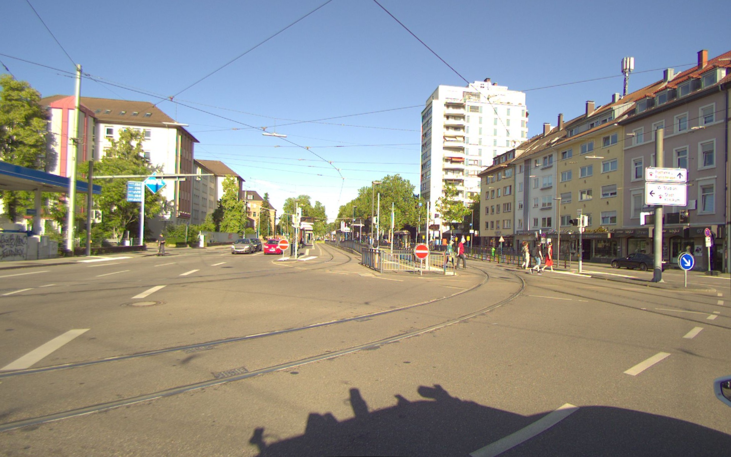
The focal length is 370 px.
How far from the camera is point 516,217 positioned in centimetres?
5952

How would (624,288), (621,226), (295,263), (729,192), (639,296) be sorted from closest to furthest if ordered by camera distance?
(639,296) < (624,288) < (295,263) < (729,192) < (621,226)

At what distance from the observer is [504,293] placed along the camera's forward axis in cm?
1061

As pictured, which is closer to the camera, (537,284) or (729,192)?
(537,284)

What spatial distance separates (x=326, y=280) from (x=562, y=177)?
4608 centimetres

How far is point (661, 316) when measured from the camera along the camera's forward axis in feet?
25.5

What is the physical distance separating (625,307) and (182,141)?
63.9 m

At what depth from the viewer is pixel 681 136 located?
33.2 meters

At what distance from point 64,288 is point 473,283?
38.0ft

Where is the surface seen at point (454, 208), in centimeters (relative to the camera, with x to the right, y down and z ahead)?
(989, -256, 4327)

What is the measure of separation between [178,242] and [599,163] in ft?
171

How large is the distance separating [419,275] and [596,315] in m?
7.40

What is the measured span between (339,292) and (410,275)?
556 centimetres

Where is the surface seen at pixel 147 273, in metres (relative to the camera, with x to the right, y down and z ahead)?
(-7.56, 1.40, 12.83)

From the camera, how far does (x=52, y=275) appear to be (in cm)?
1187

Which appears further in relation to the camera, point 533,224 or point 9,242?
point 533,224

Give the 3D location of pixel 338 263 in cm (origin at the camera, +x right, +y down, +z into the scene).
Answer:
(-154, 162, 1937)

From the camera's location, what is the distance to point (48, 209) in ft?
135

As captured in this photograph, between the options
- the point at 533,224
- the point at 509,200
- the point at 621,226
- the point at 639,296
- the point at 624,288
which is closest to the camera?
the point at 639,296

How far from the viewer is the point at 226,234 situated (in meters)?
71.9

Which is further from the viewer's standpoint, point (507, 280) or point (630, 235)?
point (630, 235)

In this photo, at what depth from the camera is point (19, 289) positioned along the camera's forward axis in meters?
8.63

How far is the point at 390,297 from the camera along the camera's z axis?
30.1ft
